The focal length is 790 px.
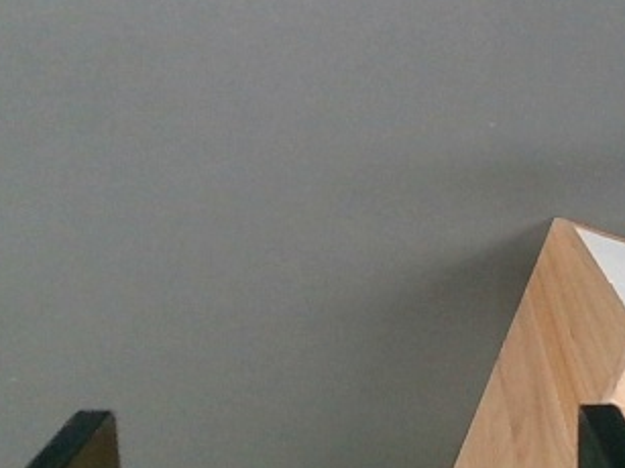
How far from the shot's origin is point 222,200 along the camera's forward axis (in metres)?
0.596

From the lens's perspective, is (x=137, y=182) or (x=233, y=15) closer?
(x=233, y=15)

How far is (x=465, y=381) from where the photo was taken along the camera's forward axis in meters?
0.624

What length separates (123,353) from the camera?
25.53 inches

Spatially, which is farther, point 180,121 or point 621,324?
point 180,121

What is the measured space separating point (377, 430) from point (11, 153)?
0.352 metres

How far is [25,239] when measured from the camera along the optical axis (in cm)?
62.5

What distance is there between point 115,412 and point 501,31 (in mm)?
424

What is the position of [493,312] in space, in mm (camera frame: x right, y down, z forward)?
(139, 60, 602)

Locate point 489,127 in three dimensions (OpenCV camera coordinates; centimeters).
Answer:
(12.8, -7.7, 55.4)

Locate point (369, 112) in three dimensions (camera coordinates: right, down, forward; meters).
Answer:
(0.041, -0.087, 0.561)

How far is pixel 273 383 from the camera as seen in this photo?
0.643m

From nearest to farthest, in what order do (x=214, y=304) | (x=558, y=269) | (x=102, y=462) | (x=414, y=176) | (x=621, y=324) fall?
1. (x=102, y=462)
2. (x=621, y=324)
3. (x=558, y=269)
4. (x=414, y=176)
5. (x=214, y=304)

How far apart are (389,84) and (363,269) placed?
14.2 cm

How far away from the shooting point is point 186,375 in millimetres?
649

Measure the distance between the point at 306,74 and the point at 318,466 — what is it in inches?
12.61

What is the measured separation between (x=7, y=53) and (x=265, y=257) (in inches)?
9.27

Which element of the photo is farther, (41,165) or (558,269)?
(41,165)

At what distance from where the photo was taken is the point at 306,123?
0.569 metres

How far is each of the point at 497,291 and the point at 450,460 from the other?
151 mm

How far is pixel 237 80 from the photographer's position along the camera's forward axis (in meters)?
0.564

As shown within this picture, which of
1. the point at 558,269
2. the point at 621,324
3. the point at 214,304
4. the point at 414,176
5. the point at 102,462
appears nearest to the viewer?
the point at 102,462

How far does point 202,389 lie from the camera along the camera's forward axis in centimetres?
65.1
